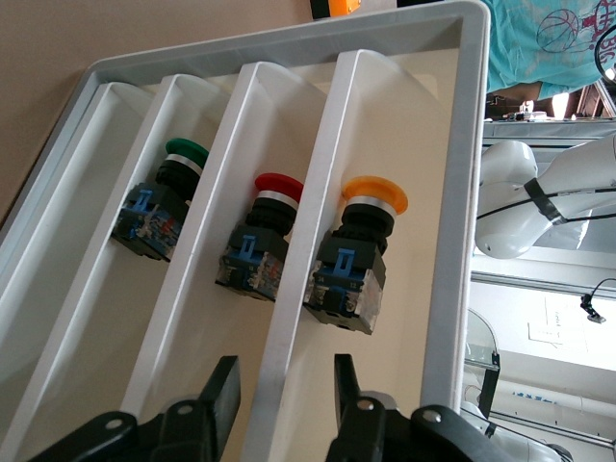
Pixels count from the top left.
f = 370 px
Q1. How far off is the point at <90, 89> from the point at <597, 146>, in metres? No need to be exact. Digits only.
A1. 0.70

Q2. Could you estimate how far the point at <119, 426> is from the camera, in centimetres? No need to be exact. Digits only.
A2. 11

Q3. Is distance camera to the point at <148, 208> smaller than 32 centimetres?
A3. Yes

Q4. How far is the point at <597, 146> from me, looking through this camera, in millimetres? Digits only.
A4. 593

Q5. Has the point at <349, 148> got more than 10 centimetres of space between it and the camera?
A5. Yes

